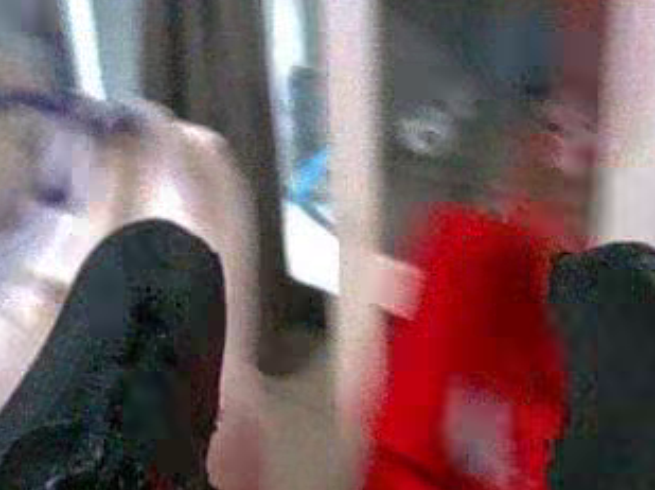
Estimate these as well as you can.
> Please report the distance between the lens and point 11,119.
330 millimeters.
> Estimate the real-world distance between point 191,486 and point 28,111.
292 millimeters.
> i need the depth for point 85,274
87 millimeters.
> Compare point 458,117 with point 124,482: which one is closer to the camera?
Point 124,482.
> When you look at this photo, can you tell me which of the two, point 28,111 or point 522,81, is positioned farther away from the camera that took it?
Point 522,81.
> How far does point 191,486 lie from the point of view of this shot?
74 millimeters.
